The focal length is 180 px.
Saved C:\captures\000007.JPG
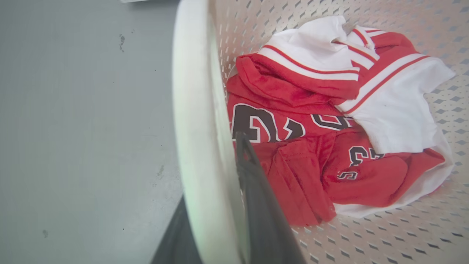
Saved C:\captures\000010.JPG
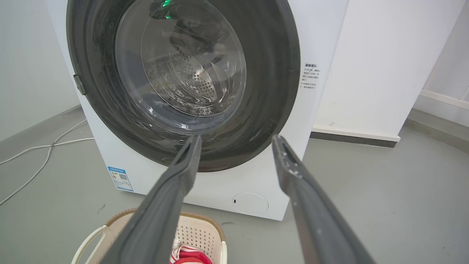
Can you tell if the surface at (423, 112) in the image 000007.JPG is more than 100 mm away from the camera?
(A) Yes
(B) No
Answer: A
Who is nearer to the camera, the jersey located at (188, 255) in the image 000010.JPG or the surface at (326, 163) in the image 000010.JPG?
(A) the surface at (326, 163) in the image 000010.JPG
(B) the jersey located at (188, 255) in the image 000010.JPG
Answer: B
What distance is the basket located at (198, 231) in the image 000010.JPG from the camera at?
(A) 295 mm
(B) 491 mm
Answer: B
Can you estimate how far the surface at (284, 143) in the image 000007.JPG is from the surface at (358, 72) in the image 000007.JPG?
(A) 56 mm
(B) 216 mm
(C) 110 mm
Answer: C
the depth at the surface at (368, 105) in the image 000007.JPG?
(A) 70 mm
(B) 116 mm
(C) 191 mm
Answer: C
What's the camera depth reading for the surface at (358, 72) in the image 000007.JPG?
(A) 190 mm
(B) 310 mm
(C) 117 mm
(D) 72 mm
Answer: A
